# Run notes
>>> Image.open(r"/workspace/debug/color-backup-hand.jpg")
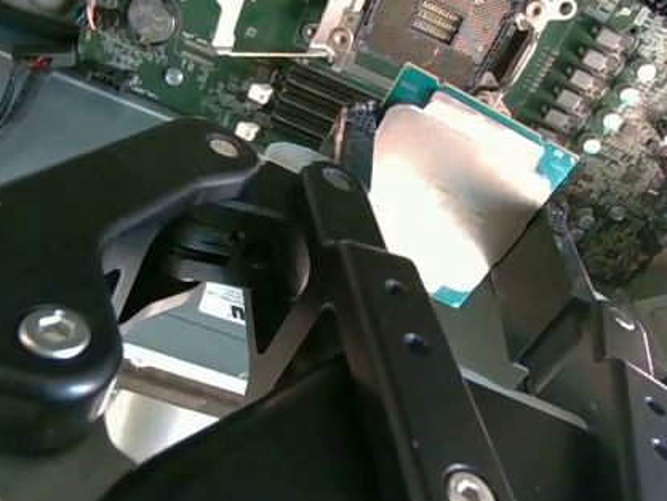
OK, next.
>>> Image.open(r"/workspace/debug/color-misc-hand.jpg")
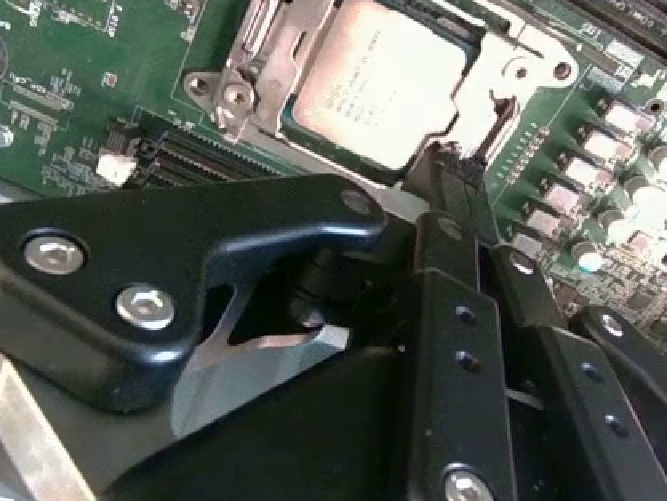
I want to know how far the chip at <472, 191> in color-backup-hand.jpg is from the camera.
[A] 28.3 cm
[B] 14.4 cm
[B]
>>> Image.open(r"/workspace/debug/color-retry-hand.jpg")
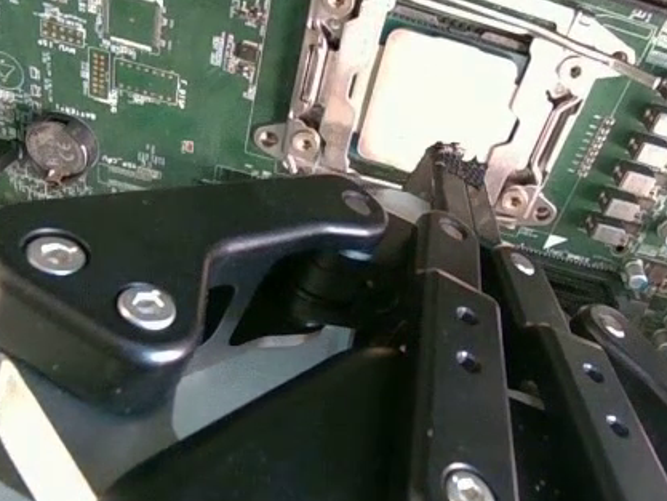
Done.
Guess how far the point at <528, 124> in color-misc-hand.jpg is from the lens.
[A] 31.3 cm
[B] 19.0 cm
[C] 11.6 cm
[B]
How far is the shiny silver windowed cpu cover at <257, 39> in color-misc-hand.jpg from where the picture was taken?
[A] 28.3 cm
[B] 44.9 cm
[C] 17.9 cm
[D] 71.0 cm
[C]
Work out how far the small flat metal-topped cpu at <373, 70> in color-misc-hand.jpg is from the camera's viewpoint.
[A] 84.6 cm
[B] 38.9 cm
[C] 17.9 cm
[C]
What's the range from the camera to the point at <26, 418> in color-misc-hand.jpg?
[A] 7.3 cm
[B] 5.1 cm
[A]
